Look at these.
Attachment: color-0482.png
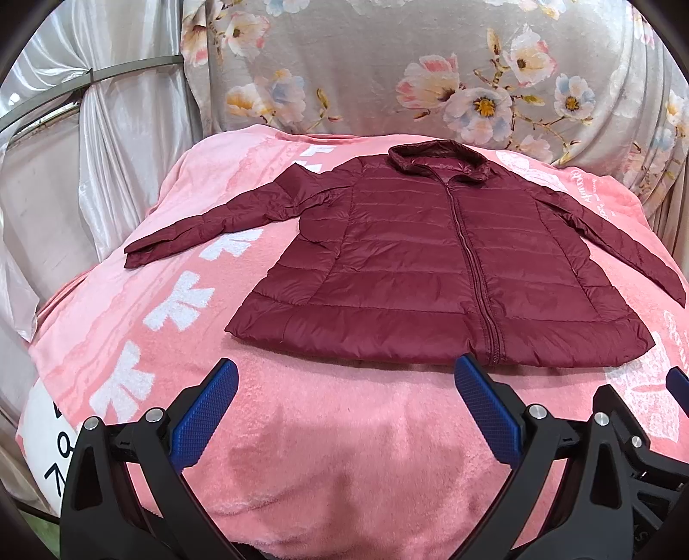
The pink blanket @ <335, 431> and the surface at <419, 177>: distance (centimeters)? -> I'd say 50.7 centimeters.
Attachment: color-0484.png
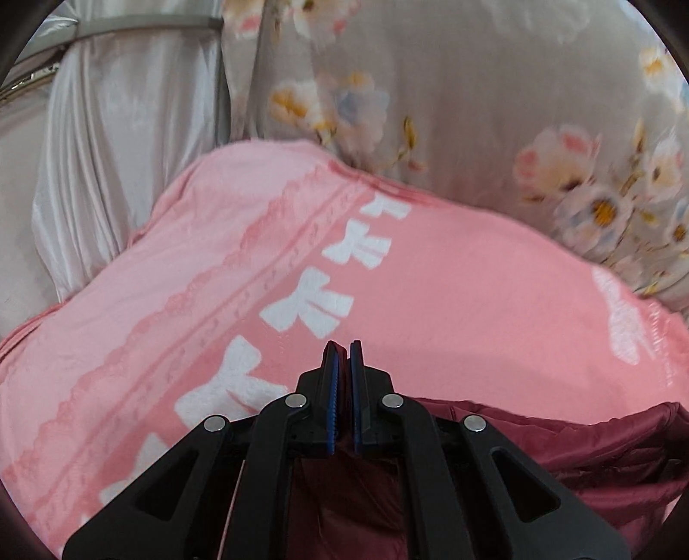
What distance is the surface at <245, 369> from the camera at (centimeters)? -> Close to 25.3 centimeters.
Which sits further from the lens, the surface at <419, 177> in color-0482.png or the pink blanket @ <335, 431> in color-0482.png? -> It's the surface at <419, 177> in color-0482.png.
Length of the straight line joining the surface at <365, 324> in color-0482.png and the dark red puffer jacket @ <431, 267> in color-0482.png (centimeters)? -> They're about 11.6 centimeters apart.
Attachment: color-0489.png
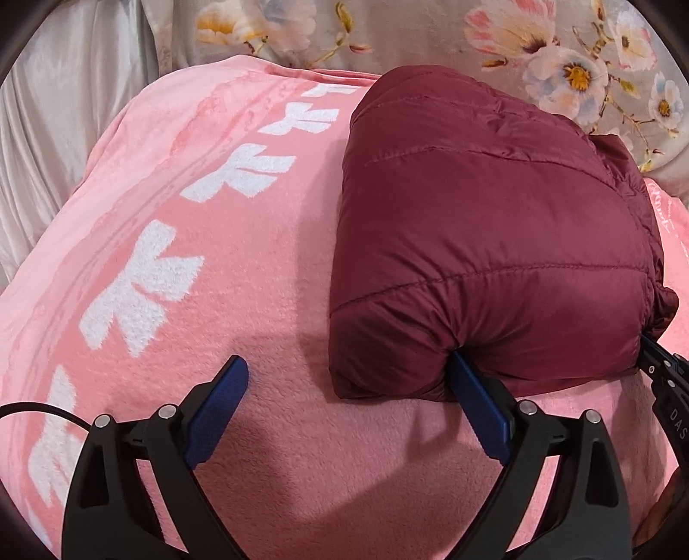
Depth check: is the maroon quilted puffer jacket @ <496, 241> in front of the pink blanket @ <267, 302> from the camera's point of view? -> Yep.
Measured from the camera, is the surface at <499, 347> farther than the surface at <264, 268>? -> Nope.
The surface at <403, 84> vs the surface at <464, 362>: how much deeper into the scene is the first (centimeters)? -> That's about 6.2 centimeters.
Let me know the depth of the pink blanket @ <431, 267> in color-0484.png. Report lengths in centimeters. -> 40.9 centimeters.
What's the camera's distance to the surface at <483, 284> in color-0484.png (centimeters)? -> It's 38.6 centimeters away.
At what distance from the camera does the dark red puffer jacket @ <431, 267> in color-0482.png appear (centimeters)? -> Close to 29.9 centimeters.
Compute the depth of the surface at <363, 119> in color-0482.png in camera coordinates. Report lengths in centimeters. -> Looks like 68.5 centimeters.
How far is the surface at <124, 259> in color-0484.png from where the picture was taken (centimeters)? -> Around 35.0 centimeters.
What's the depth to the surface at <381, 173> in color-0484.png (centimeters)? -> 56.7 centimeters, roughly.
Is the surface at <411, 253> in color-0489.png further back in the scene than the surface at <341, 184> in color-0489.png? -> Nope.
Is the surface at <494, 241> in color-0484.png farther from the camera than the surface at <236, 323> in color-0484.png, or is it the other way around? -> The surface at <494, 241> in color-0484.png.
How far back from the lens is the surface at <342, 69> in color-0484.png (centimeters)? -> 40.5 centimeters, roughly.
